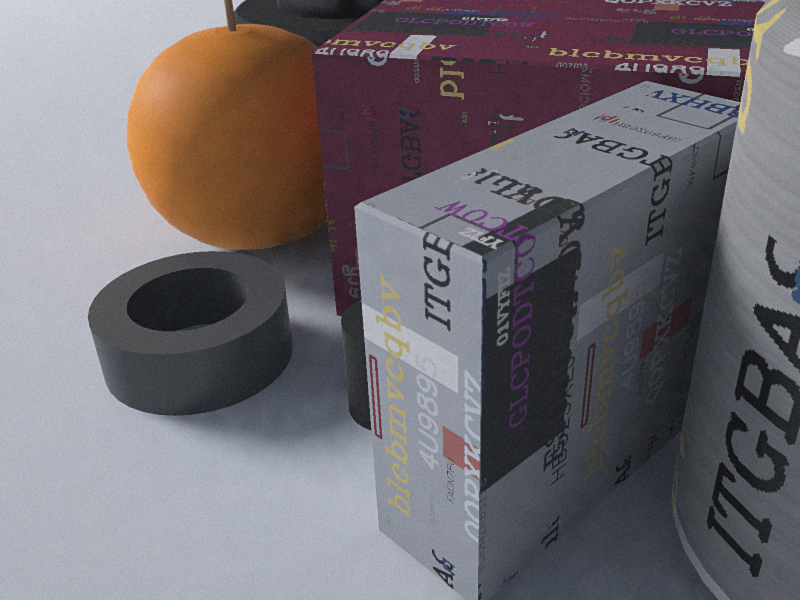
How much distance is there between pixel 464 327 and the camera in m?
0.13

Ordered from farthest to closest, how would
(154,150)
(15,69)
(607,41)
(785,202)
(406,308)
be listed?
(15,69) > (154,150) > (607,41) > (406,308) > (785,202)

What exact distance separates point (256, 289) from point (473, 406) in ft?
0.35

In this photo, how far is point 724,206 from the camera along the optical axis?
13.8cm

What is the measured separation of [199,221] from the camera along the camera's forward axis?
10.08 inches

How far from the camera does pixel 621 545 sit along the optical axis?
17.1cm

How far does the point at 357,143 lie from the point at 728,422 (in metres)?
0.12

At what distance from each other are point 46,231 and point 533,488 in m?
0.22

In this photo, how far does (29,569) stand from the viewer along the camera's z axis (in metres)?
0.17

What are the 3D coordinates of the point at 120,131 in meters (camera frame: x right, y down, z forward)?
(-0.129, -0.078, 0.389)

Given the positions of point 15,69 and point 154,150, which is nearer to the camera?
point 154,150

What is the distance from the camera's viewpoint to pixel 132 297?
227 mm

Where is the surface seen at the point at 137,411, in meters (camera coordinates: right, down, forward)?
(-0.067, 0.028, 0.214)

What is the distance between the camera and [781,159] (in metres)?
0.12

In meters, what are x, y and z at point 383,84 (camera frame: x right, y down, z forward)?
(-0.004, -0.052, 0.205)

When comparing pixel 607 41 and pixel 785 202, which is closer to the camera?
pixel 785 202

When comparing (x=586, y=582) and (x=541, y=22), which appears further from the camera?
(x=541, y=22)

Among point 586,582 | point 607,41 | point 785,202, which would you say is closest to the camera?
point 785,202

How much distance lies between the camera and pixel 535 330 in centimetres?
13.6

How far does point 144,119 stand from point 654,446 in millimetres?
170

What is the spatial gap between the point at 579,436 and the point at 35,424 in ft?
0.45

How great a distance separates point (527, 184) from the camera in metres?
0.14

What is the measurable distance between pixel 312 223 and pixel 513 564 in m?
0.14
